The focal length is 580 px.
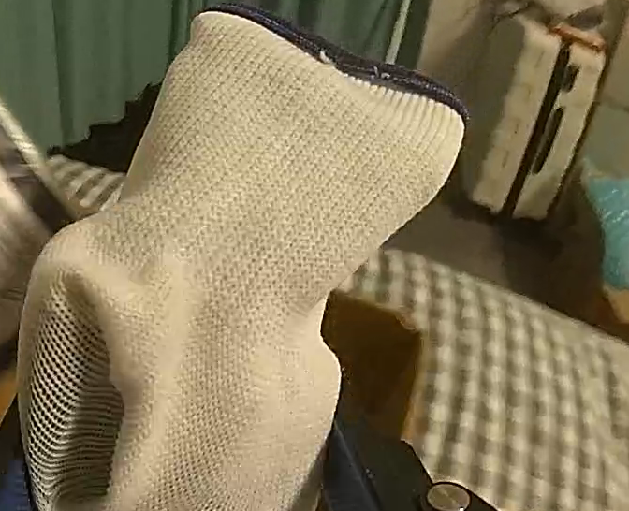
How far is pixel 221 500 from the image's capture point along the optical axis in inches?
3.52

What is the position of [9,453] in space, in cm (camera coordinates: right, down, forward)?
(-4.7, 3.3, 8.0)

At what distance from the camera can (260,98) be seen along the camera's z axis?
91 millimetres

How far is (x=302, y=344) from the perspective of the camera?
94 mm

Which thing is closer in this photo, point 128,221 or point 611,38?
point 128,221

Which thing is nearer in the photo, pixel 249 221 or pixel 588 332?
pixel 249 221

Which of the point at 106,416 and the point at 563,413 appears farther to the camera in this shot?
the point at 563,413

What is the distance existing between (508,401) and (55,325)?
318mm

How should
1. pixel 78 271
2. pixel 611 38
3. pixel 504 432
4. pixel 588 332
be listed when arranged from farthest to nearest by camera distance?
pixel 611 38
pixel 588 332
pixel 504 432
pixel 78 271

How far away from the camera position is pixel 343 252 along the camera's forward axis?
9.5 cm

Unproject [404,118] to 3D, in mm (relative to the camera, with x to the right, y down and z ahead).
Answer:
(16, -23, 97)

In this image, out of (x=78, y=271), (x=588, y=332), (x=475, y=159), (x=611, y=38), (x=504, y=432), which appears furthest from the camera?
(x=475, y=159)

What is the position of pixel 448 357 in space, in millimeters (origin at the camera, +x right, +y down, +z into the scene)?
(88, 64, 361)

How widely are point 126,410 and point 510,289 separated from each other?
1.632m

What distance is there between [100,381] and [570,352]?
14.70 inches

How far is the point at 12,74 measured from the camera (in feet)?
3.644

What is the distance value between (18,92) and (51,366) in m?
1.299

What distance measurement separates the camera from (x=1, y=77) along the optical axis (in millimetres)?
1075

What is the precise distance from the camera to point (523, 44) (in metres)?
1.451

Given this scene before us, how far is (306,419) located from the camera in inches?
3.75

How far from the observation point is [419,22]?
1.797 m

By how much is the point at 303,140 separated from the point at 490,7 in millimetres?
1858

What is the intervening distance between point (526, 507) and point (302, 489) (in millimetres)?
250
